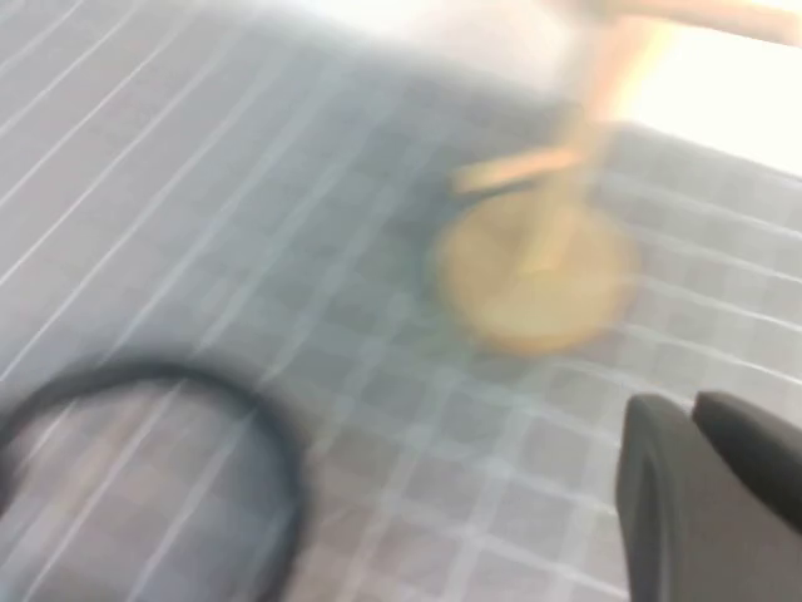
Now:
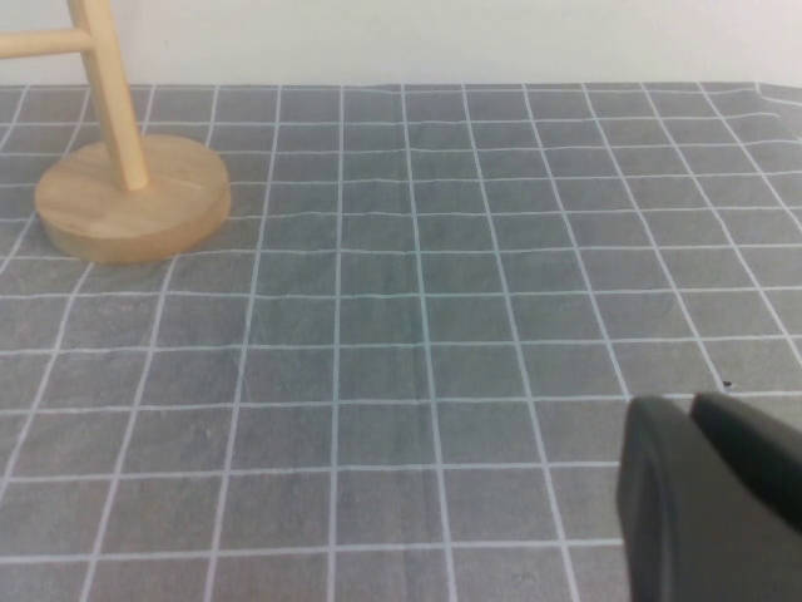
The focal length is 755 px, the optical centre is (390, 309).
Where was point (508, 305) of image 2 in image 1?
out of view
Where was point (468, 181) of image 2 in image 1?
hidden
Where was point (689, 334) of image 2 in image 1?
out of view
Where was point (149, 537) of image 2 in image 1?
out of view
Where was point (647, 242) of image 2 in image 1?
out of view
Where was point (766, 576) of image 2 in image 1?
on the gripper
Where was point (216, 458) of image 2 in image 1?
out of view
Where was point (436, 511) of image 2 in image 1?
out of view
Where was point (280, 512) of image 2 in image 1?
out of view
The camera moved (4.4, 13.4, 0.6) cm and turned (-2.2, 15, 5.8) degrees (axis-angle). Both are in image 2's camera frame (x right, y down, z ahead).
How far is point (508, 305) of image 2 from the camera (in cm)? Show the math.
In image 1: out of view, so can't triangulate
Estimated depth: about 36.9 cm
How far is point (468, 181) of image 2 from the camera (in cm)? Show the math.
In image 1: hidden, so can't triangulate
Estimated depth: about 45.1 cm
